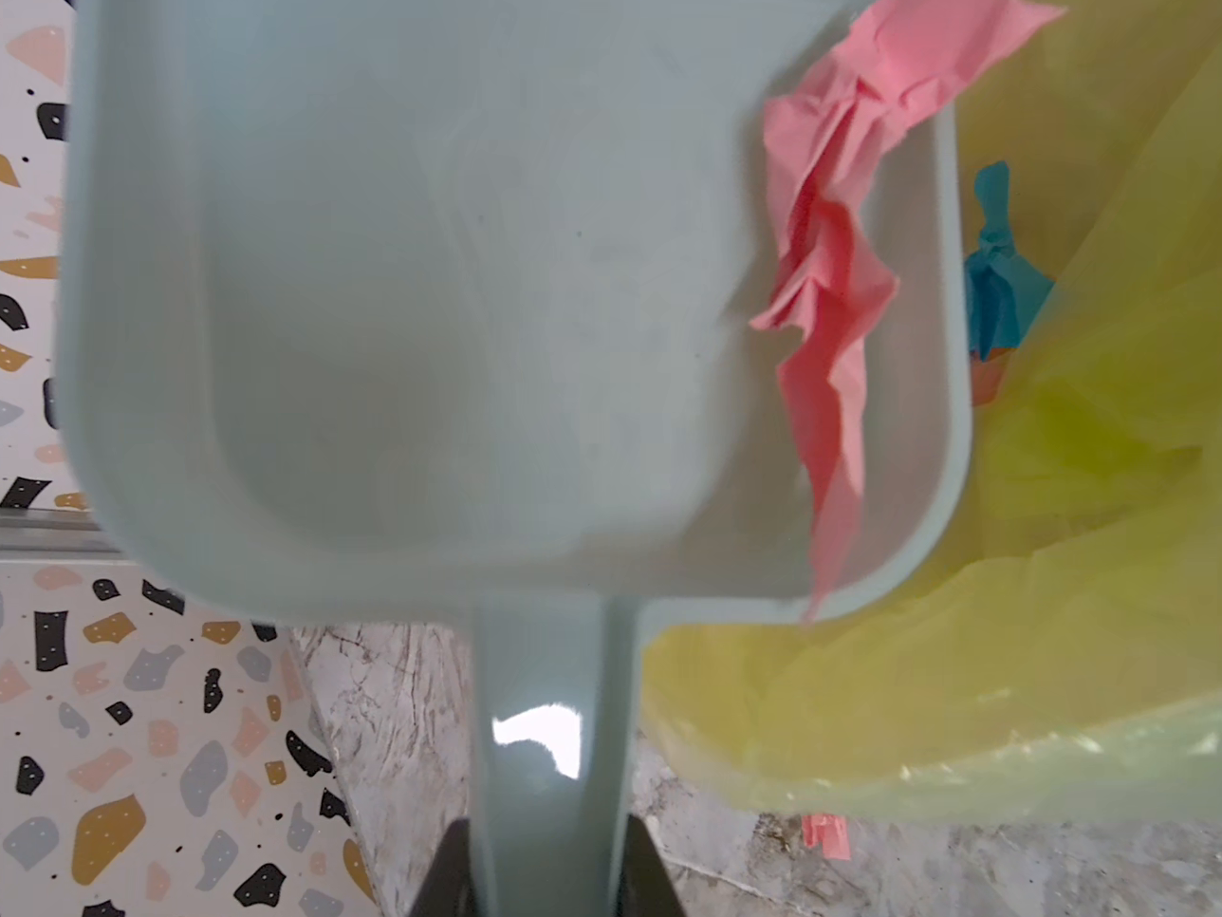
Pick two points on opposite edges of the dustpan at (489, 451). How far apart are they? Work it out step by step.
Physical size ≈ 10.6 cm
Edges: (63, 429), (798, 468)
Apparent size = √((798 − 63)² + (468 − 429)²) = 736 px
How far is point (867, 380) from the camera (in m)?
0.105
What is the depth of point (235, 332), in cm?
9.9
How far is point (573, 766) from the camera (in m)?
0.082
